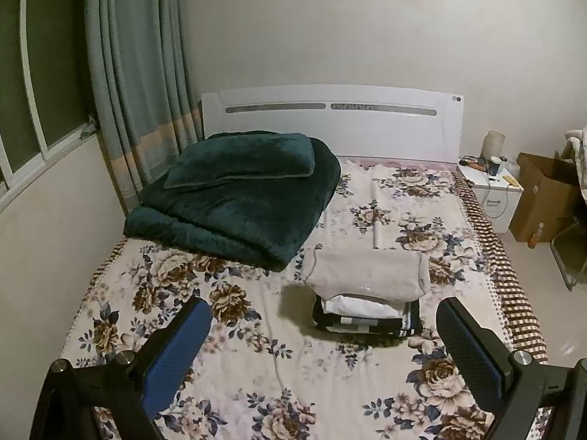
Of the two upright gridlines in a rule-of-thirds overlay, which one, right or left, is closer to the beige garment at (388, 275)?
right
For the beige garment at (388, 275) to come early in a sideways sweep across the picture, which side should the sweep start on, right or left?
right
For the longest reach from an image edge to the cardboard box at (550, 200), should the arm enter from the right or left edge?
left
